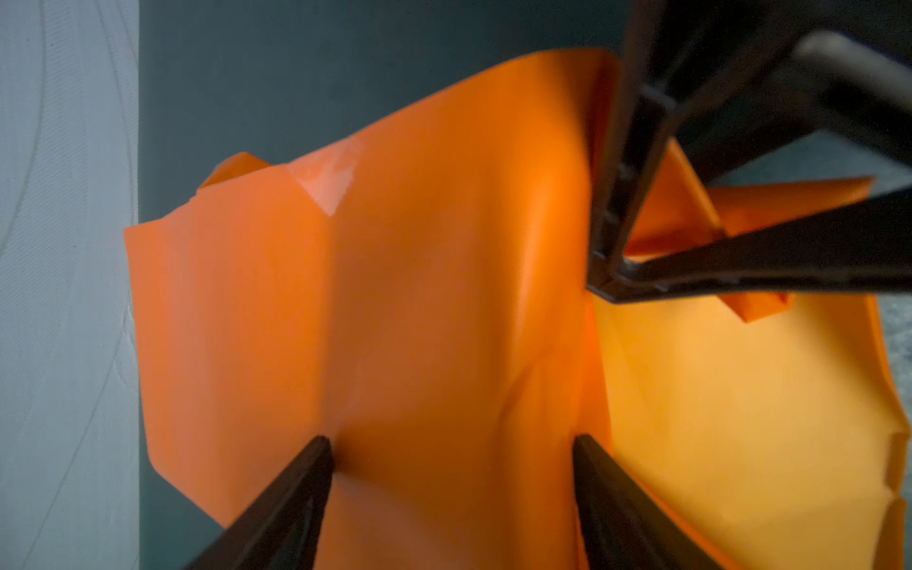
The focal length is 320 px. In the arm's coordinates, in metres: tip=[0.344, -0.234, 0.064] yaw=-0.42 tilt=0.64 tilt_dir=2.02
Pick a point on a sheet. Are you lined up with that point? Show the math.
Sheet: pixel (444, 296)
Going straight down, the gripper lands at: (448, 459)
Error right in the image ≈ 0.007 m
Error up in the image ≈ 0.048 m
Image right, in the arm's axes = (cos(yaw), sin(yaw)) = (cos(-0.42), sin(-0.42)) = (0.913, -0.408)
Image up, in the arm's axes = (-sin(yaw), cos(yaw)) = (0.408, 0.913)
Move = error right × image right + error up × image up = 0.007 × (0.913, -0.408) + 0.048 × (0.408, 0.913) = (0.026, 0.041) m
Goal = tip + move = (0.344, -0.234) + (0.026, 0.041) = (0.370, -0.193) m
Distance to move = √(0.026² + 0.041²) = 0.049 m
Lined up (within 0.02 m)? 0.049 ≥ 0.02, so no
